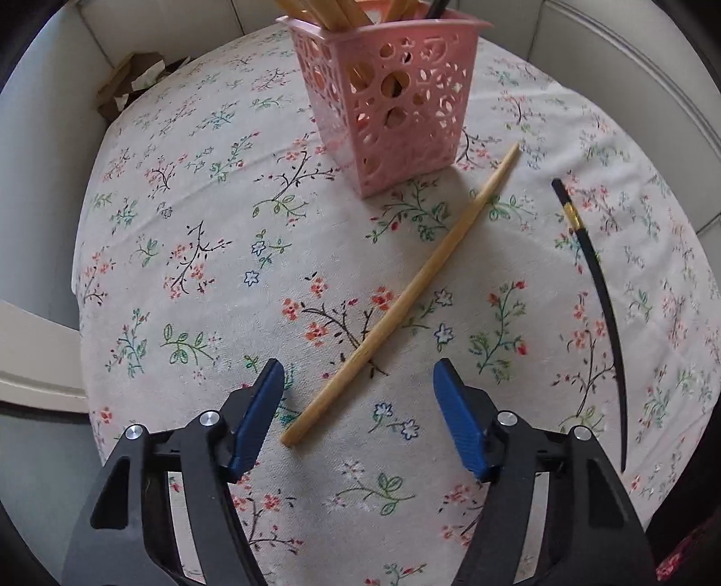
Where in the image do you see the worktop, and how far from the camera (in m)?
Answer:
column 180, row 251, 0.155 m
